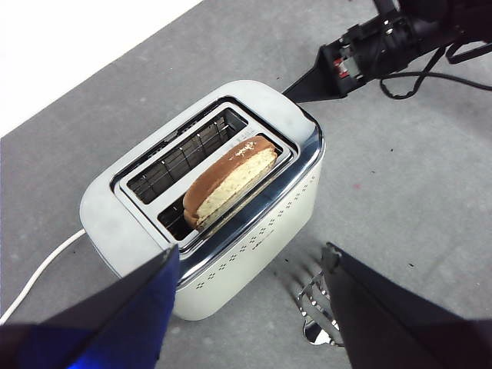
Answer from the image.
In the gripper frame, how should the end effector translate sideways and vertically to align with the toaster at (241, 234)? left: 1.0 cm, down: 8.5 cm
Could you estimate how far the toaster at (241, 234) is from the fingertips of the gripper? ~19.3 cm
